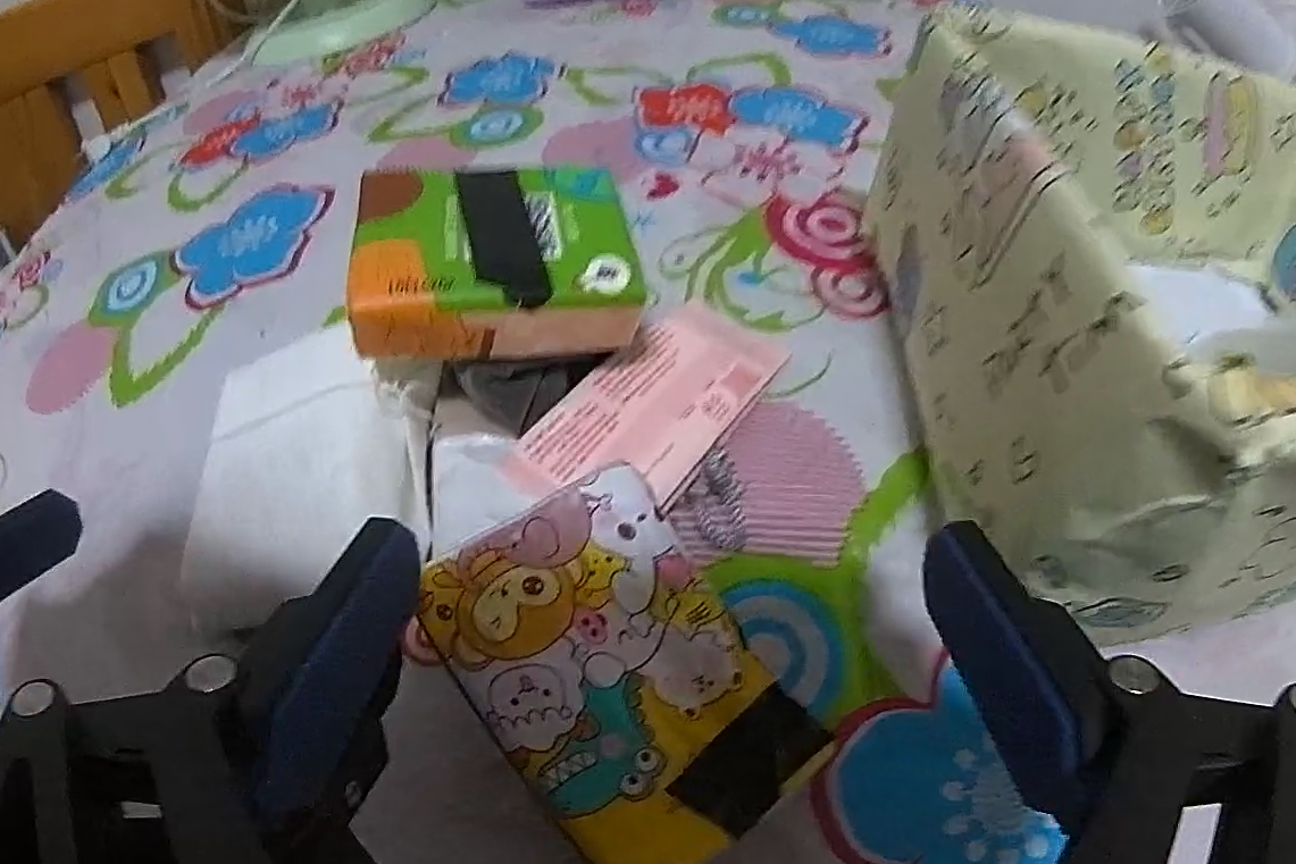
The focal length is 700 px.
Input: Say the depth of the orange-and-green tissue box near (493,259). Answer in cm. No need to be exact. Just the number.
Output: 16
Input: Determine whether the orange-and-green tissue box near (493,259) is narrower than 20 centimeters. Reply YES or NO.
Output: YES
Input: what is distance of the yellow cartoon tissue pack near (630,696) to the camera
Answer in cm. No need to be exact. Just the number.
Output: 11
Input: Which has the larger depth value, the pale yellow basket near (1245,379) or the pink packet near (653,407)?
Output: pink packet
